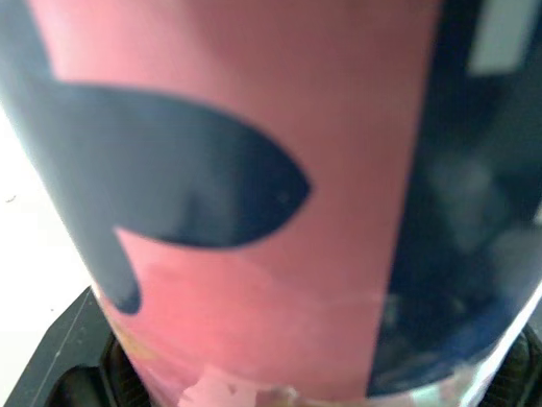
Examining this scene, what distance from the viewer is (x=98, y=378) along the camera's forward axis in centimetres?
6.1

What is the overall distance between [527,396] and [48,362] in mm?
73

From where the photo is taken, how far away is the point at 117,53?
33mm

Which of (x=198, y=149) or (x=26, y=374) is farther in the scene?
(x=26, y=374)

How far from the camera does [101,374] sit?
0.061m

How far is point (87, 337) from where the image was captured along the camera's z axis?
64 millimetres

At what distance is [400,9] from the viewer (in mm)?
30

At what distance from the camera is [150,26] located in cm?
3.2

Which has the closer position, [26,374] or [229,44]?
[229,44]

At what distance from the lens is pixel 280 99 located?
33 millimetres

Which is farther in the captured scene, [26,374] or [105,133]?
[26,374]

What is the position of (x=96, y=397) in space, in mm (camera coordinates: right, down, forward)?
(-27, 30, 63)

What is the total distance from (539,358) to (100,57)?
69 mm

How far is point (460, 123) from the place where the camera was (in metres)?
0.034

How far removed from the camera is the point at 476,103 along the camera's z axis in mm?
33

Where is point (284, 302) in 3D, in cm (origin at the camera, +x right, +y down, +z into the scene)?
(0.1, 1.0, 4.3)

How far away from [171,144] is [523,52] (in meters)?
0.030

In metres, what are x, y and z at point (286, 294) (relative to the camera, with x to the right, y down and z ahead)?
(0.002, 0.009, 0.043)
